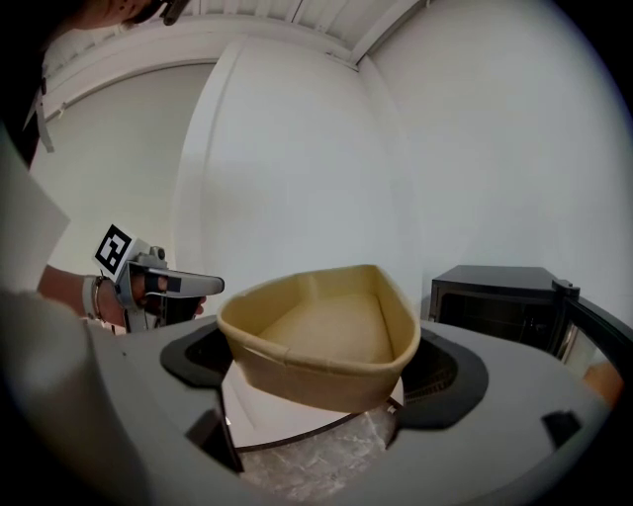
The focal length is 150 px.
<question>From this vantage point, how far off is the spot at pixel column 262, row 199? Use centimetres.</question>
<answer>51.2</answer>
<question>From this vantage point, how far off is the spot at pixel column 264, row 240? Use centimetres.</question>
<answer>51.2</answer>
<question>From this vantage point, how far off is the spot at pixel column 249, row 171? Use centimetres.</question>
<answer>49.3</answer>
